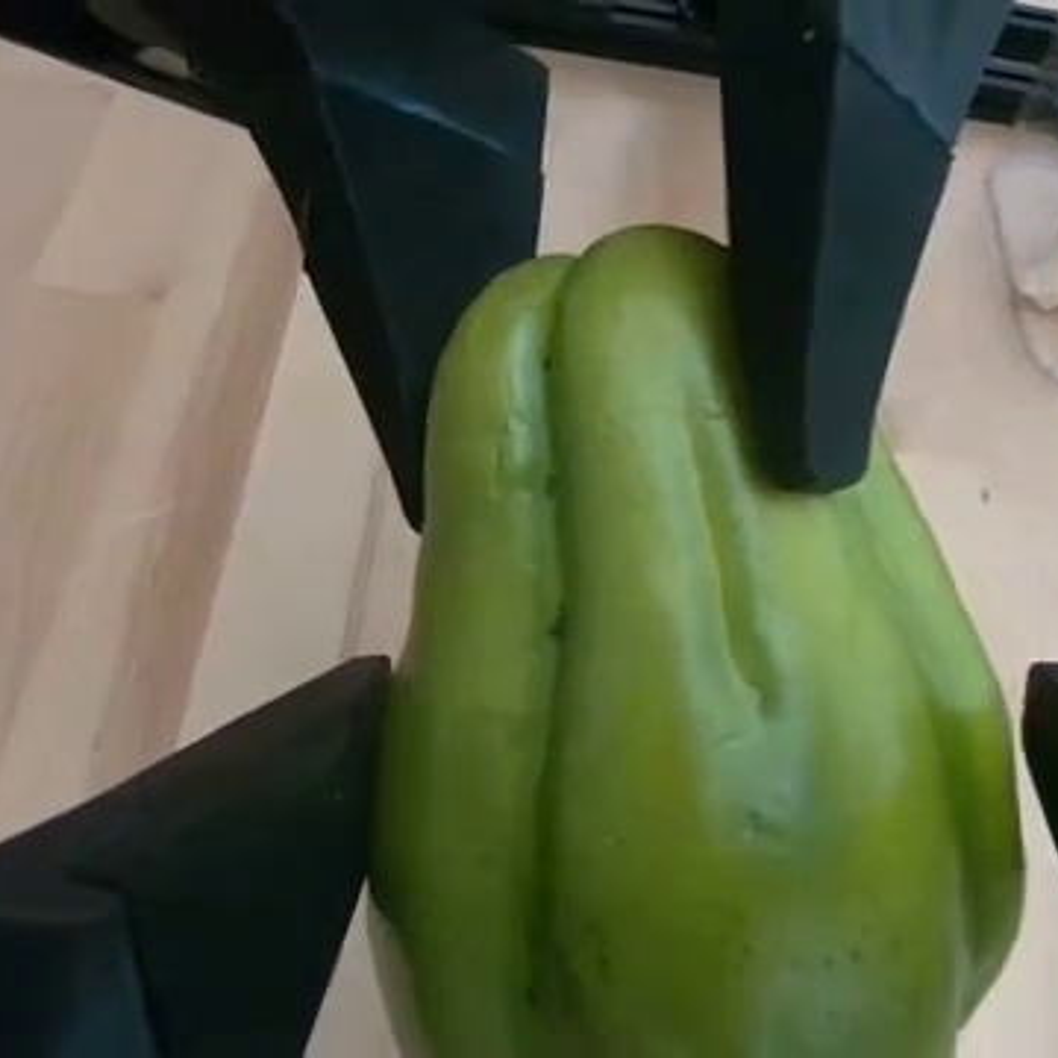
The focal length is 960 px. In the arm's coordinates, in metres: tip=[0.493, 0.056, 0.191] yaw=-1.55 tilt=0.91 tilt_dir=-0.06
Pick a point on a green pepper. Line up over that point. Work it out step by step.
Green pepper: at (700, 856)
Going straight down, the gripper lands at: (729, 694)
Offset right in the picture ≈ -0.007 m
Offset up in the picture ≈ -0.023 m
Picture right, in the arm's axes = (cos(yaw), sin(yaw)) = (cos(-1.55), sin(-1.55)) = (0.021, -1.000)
Picture up, in the arm's axes = (-sin(yaw), cos(yaw)) = (1.000, 0.021)
Move = offset right × picture right + offset up × picture up = -0.007 × (0.021, -1.000) + (-0.023) × (1.000, 0.021) = (-0.023, 0.007) m
Target = tip + move = (0.493, 0.056) + (-0.023, 0.007) = (0.470, 0.063) m
Length of the move = √((-0.023)² + 0.007²) = 0.024 m
Lined up already (within 0.02 m)? 0.024 ≥ 0.02, so no
